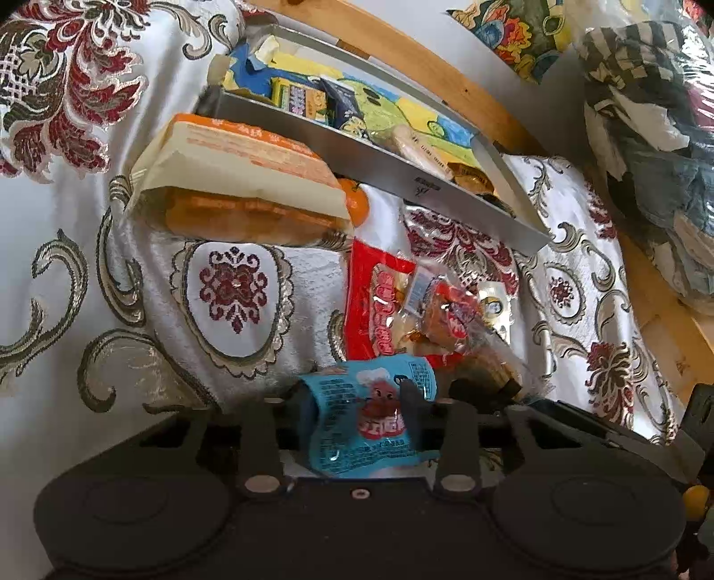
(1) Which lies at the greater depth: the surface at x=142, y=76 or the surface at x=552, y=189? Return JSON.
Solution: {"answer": "surface at x=552, y=189"}
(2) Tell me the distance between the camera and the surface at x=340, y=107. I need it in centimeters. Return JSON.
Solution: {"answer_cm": 27}
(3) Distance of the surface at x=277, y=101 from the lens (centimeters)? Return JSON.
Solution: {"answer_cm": 22}
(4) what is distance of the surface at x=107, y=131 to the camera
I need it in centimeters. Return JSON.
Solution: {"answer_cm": 12}
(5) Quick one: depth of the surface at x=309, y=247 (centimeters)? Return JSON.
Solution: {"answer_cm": 19}
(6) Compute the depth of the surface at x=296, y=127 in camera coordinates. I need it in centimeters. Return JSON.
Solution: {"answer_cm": 19}
